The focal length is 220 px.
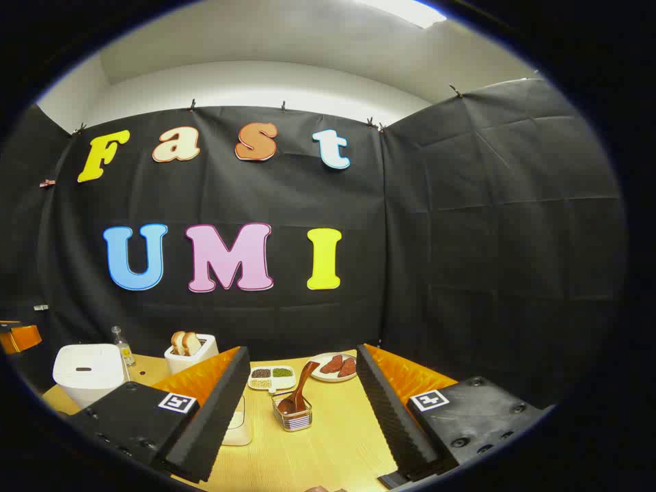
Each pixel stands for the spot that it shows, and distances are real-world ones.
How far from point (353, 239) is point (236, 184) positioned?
0.61 meters

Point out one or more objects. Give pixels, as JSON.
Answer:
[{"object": "table", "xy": [335, 444]}]

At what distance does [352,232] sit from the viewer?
41.90 inches

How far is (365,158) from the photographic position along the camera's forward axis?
1.18 meters

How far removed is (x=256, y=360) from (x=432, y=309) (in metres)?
0.83

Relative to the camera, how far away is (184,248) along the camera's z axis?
0.76m

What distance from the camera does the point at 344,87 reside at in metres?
1.33

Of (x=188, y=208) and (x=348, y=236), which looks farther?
(x=348, y=236)

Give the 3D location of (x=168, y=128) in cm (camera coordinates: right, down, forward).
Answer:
(-74.2, -66.4, 69.9)

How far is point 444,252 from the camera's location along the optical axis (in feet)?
2.83

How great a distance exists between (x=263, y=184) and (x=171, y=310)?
749 millimetres

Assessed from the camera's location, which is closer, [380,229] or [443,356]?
[443,356]

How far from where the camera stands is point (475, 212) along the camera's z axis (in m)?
0.75

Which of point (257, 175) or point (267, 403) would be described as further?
point (257, 175)

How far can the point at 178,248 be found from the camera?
2.449 feet

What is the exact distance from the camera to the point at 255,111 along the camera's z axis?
3.093ft

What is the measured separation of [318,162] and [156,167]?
789mm

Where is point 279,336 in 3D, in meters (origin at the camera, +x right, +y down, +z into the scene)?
(-0.203, 0.451, 0.872)
